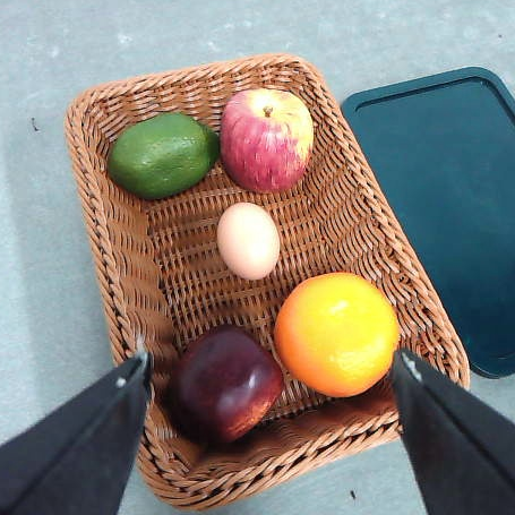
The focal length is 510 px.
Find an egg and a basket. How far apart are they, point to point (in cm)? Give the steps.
Egg: at (247, 239), depth: about 35.1 cm
Basket: at (116, 256), depth: about 32.6 cm
Difference in the image plane: about 8.2 cm
Depth difference = 35.1 - 32.6 = 2.5 cm
Total distance = sqrt(difference in the image plane^2 + depth difference^2) = sqrt(8.2^2 + 2.5^2) = 8.6 cm
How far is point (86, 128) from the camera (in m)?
0.37
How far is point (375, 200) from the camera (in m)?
0.36
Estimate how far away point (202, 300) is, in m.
0.37
